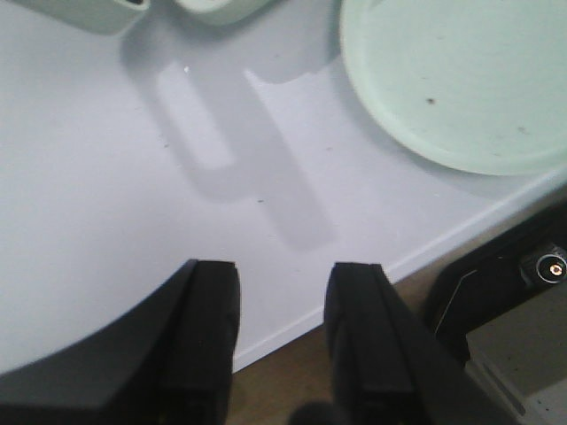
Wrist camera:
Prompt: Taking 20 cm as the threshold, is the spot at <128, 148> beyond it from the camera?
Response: yes

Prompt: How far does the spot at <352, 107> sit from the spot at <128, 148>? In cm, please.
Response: 17.9 cm

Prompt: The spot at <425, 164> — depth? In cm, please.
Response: 28.7 cm

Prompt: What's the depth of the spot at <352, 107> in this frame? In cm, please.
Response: 30.3 cm

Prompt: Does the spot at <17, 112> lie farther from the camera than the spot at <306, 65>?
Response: yes

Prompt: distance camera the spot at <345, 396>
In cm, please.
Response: 8.3 cm

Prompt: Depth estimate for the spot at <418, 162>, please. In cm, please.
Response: 28.8 cm

